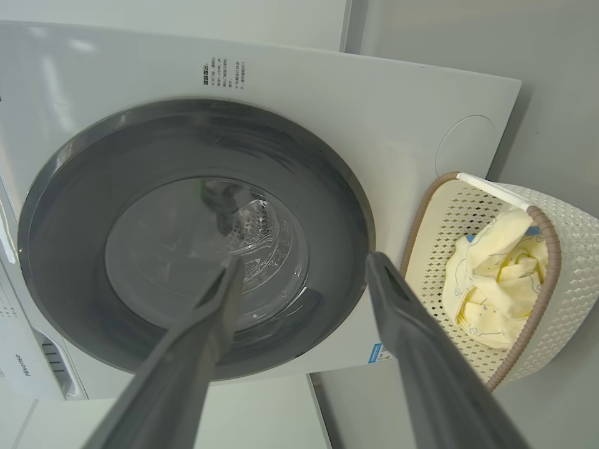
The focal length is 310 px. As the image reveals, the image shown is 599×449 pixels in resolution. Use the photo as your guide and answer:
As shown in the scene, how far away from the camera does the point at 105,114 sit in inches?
13.14

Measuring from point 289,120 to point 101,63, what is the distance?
19.8 cm

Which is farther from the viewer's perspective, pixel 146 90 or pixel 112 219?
pixel 112 219

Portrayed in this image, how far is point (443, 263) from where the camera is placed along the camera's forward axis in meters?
0.533

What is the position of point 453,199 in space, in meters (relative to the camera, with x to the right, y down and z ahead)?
(0.235, -0.038, 0.468)

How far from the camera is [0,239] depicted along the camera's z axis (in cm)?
37.7

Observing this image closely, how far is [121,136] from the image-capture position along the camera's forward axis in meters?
0.312

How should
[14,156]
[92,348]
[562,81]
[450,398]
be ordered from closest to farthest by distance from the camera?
[450,398]
[14,156]
[562,81]
[92,348]

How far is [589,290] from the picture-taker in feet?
1.056

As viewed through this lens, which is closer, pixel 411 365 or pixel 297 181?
pixel 411 365

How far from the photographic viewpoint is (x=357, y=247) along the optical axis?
17.99 inches

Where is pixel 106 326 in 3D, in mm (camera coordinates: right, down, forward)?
(-281, 148, 452)

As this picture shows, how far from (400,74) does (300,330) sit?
419 millimetres

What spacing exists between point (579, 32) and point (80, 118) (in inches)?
23.97

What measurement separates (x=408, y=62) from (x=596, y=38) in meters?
0.230

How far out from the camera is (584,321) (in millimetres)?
372

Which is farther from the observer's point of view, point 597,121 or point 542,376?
point 542,376

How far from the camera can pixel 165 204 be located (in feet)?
1.420

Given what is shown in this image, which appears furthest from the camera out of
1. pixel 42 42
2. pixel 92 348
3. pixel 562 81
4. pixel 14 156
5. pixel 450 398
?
pixel 92 348

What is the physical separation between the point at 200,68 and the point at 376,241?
1.135ft

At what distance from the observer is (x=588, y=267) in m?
0.311

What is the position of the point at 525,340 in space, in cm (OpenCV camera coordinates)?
(24.3, 12.5, 32.5)

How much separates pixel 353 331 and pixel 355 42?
82.4 cm
